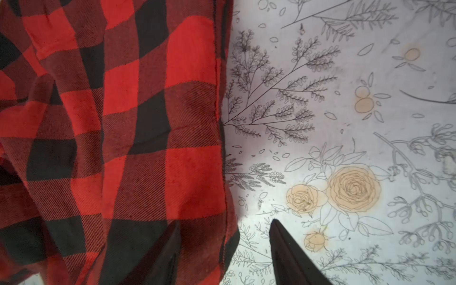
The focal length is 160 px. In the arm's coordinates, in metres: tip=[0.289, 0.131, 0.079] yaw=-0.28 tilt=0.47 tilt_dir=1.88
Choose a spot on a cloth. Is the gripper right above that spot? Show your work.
Cloth: pixel (113, 71)
Spot straight below the gripper: (241, 186)
Offset right in the image ~ -0.117 m
Offset up in the image ~ 0.105 m
Image right, in the arm's axes = (cos(yaw), sin(yaw)) = (cos(-0.28), sin(-0.28)) = (0.961, -0.276)
Image up, in the arm's axes = (-sin(yaw), cos(yaw)) = (0.276, 0.961)
Move = offset right * image right + offset up * image up = -0.117 * (0.961, -0.276) + 0.105 * (0.276, 0.961) = (-0.083, 0.133) m
Goal = tip + move = (0.289, 0.131) + (-0.083, 0.133) = (0.206, 0.264) m
Length of the move = sqrt((-0.083)**2 + 0.133**2) = 0.157 m
Lined up (within 0.02 m)? 0.157 >= 0.02, so no
